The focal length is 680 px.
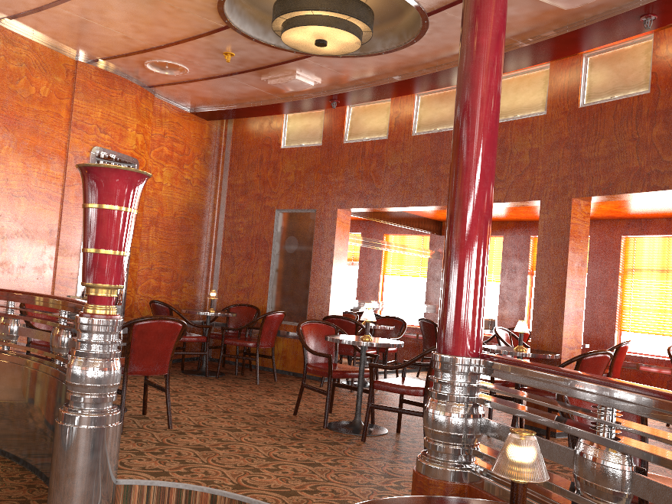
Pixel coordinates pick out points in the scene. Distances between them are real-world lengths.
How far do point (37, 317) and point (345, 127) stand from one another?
14.0ft

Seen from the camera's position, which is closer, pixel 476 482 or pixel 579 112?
pixel 476 482

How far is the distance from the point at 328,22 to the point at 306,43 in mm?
420

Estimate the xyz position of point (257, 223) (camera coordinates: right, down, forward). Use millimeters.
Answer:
(-1020, -368, 8800)

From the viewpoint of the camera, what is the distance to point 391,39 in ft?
19.2

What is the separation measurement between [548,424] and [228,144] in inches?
287

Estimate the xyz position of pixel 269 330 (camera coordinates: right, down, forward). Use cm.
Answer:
(-73, 86, 744)

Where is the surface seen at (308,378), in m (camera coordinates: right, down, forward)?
(-0.33, 1.51, 8.10)

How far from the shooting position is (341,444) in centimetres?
482

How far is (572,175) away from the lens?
5911 mm

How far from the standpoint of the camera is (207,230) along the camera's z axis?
901 cm

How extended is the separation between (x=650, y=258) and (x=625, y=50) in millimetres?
3375

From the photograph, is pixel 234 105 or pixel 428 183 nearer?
pixel 428 183

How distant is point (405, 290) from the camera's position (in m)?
9.57

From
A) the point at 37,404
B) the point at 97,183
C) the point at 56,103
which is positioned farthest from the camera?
the point at 56,103

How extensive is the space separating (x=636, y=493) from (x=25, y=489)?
3.85 metres

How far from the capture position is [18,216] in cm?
619

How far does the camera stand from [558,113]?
6101mm

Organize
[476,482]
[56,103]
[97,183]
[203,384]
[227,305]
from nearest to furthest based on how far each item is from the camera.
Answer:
[476,482] → [97,183] → [56,103] → [203,384] → [227,305]

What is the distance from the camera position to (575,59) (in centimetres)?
601

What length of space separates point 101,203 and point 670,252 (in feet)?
22.5

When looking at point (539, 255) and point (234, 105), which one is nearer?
point (539, 255)

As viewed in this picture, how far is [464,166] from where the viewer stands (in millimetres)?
3067
